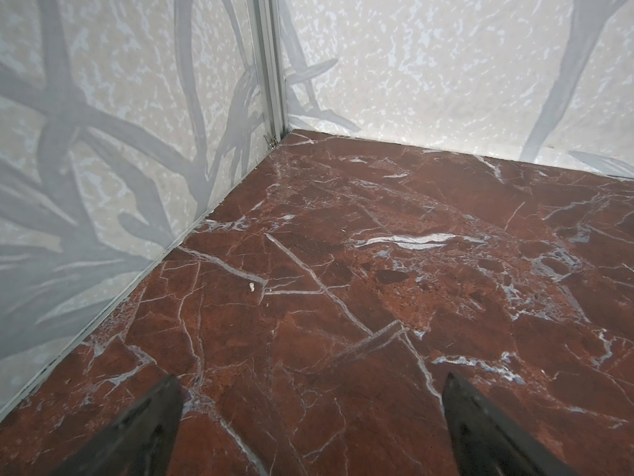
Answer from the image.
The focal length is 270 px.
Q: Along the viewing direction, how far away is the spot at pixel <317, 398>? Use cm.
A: ~17.1 cm
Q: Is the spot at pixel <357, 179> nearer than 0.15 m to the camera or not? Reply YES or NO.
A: NO
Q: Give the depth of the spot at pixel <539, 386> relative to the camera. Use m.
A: ~0.173 m
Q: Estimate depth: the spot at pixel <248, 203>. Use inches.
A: ~12.3 in
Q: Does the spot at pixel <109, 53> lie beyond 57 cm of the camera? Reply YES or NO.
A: NO
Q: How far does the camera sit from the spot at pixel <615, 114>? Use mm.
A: ~326 mm
